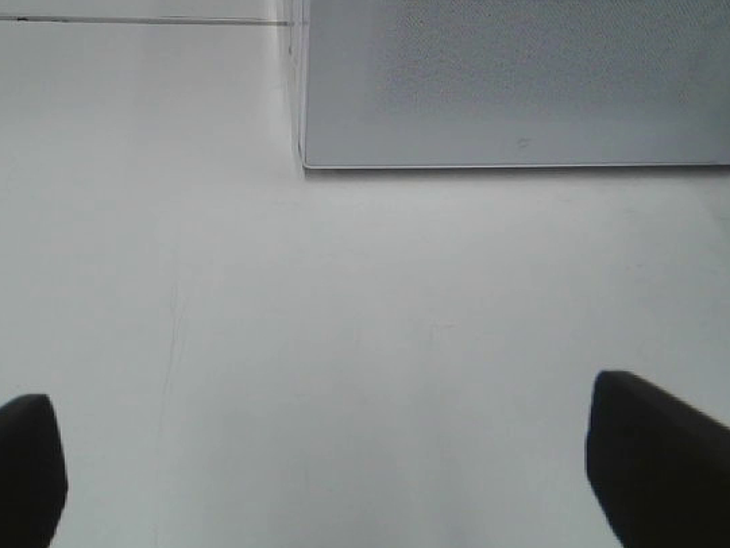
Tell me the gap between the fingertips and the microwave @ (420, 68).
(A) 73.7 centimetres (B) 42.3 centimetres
(B) 42.3 centimetres
